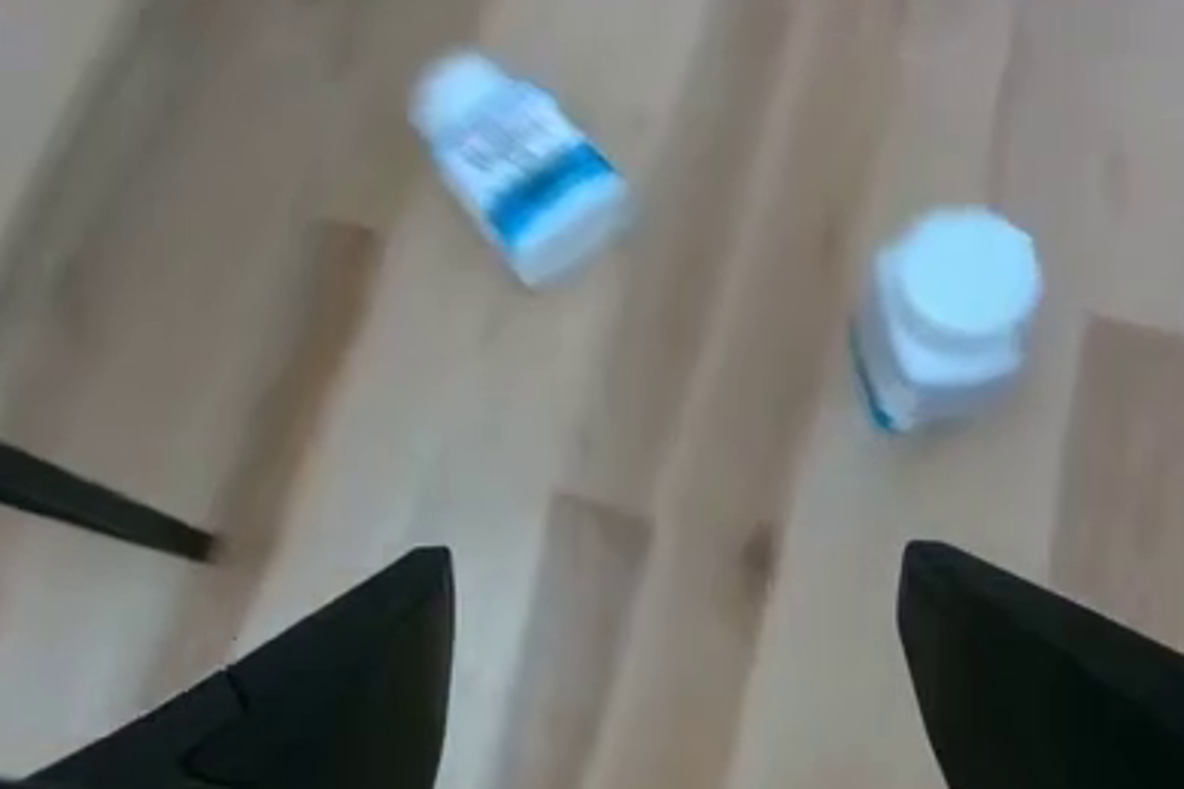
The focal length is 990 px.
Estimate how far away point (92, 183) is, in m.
0.413
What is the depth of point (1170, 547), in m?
0.334
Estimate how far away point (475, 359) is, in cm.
37.5
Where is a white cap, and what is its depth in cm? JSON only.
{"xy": [466, 77], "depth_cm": 37.1}
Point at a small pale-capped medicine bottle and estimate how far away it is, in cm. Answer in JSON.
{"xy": [538, 186], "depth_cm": 35.0}
